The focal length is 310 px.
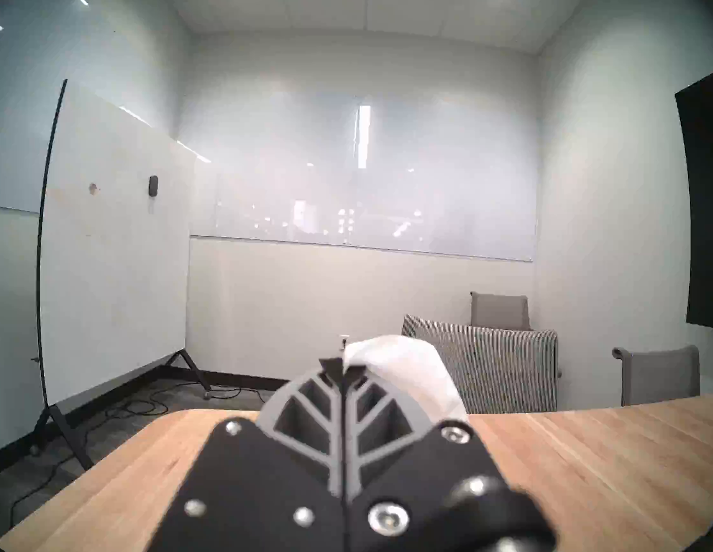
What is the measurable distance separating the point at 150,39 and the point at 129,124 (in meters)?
0.991

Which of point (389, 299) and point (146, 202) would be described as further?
point (389, 299)

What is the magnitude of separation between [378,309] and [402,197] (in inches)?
34.08

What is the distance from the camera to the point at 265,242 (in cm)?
234.3

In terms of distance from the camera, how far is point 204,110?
2351 millimetres

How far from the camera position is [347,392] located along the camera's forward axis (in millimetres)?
95

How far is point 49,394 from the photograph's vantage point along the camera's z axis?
42.22 inches

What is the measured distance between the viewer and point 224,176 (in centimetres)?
234.4

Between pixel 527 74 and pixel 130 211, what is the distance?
122.35 inches

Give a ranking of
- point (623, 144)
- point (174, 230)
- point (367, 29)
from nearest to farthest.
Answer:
point (623, 144), point (174, 230), point (367, 29)

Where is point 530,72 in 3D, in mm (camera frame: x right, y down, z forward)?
(1471, -1713, 2367)

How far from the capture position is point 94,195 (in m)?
1.311

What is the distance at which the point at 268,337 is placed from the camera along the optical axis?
234.9 centimetres

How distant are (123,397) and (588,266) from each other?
3139 mm

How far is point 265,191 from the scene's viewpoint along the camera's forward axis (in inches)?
92.33

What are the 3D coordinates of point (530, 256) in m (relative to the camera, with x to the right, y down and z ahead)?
(1.354, -0.159, 2.359)

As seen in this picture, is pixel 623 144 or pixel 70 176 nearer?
pixel 70 176

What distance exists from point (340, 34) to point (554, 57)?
5.541ft

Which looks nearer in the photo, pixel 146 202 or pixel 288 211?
pixel 146 202

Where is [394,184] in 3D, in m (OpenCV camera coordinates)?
(0.292, -0.694, 2.352)

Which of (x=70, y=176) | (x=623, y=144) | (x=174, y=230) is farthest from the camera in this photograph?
(x=174, y=230)

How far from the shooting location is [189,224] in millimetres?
2201

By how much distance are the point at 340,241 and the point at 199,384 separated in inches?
62.46
